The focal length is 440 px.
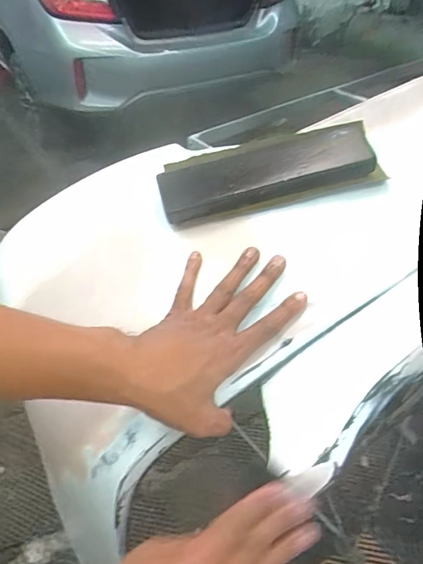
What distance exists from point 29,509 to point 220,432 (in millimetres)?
1117

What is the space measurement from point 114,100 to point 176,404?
2.133m

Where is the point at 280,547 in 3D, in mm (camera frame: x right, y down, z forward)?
(53, 205, 341)

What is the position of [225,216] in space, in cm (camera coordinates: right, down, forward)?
(1.4, -6.9, 46.0)

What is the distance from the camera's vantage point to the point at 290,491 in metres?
0.350

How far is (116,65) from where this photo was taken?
2.049 m

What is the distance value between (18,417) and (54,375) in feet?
4.321

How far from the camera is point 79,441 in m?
0.441

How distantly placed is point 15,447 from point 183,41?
1.929 metres

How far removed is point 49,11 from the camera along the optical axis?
1.973 m

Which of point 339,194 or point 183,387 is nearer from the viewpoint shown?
point 183,387

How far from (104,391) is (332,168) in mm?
321

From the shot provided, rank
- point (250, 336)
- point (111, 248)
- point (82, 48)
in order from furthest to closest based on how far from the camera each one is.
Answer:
point (82, 48) → point (111, 248) → point (250, 336)

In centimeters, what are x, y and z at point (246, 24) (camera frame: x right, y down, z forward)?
(18.2, -134.3, 230.6)

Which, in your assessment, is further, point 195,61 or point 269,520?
point 195,61

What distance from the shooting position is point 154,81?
2093 millimetres

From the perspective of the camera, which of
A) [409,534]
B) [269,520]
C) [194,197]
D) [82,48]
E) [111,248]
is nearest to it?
[269,520]

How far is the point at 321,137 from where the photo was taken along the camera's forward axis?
1.561 feet

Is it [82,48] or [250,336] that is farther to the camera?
[82,48]

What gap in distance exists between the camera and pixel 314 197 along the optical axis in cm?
46.6

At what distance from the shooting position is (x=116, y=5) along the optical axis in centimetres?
197.7

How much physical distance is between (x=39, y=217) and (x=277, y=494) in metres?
0.484

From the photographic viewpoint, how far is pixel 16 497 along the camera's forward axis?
4.142 feet
